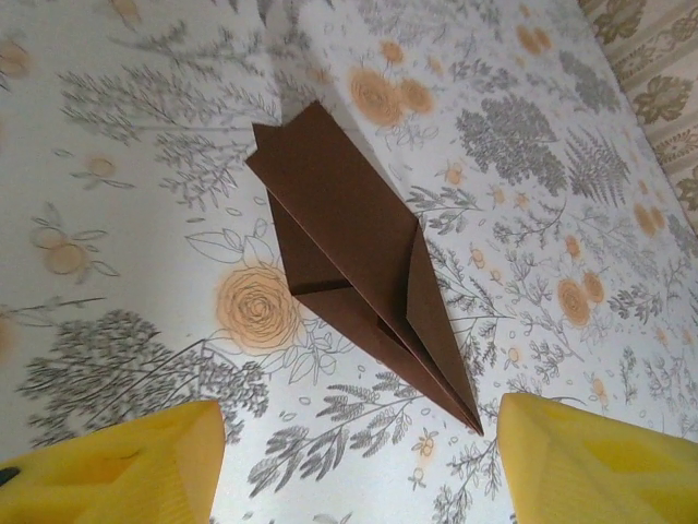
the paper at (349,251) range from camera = 20.1 cm
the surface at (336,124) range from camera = 25.1 cm
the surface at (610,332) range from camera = 35.2 cm
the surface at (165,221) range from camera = 18.4 cm
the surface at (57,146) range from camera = 17.1 cm
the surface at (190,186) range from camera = 19.6 cm
